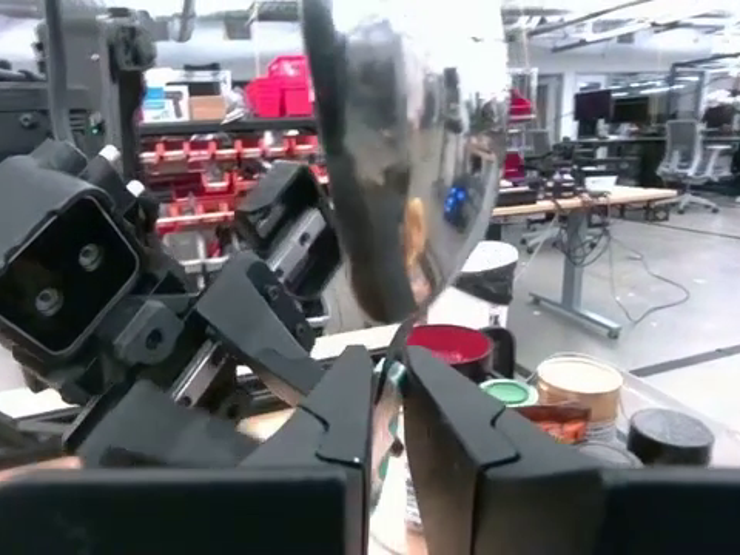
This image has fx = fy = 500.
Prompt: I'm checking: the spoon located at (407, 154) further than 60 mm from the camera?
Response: yes

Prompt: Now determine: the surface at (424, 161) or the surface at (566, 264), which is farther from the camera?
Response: the surface at (566, 264)

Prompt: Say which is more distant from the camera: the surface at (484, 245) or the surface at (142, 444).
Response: the surface at (484, 245)

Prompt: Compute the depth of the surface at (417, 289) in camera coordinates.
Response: 102 mm

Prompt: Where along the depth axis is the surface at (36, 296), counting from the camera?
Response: 144 mm

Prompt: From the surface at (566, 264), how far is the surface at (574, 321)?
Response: 341 mm

